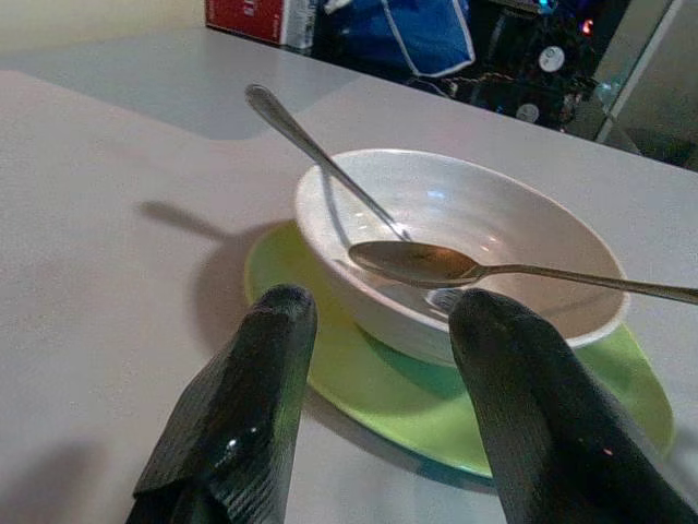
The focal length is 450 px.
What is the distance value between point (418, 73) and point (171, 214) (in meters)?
0.664

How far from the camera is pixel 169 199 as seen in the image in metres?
0.312

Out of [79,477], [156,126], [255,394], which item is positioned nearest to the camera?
[255,394]

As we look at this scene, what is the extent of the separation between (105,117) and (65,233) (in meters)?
0.192

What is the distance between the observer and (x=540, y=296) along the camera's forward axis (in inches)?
9.51

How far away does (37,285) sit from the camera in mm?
225

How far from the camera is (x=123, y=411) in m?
0.180

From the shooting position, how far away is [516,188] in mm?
281

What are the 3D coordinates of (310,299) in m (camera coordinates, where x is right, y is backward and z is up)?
(-0.009, -0.100, -0.007)

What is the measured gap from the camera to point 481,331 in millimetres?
88

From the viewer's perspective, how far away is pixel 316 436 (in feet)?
0.611

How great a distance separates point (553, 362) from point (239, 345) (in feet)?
0.162

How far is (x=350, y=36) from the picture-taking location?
2.681 feet

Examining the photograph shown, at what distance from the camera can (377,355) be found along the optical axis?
21.9 cm

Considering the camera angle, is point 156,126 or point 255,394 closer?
point 255,394

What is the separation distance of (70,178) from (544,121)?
2.802 ft

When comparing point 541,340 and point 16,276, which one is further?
point 16,276

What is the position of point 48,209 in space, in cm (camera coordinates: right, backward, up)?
(-19.0, -27.9, 3.7)

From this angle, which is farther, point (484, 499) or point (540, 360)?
point (484, 499)

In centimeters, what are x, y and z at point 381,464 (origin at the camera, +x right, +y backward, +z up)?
(1.2, -18.3, -8.0)

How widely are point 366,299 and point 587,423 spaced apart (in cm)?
11.4

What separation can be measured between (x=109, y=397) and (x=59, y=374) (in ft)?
0.082

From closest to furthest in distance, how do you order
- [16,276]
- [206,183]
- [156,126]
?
1. [16,276]
2. [206,183]
3. [156,126]
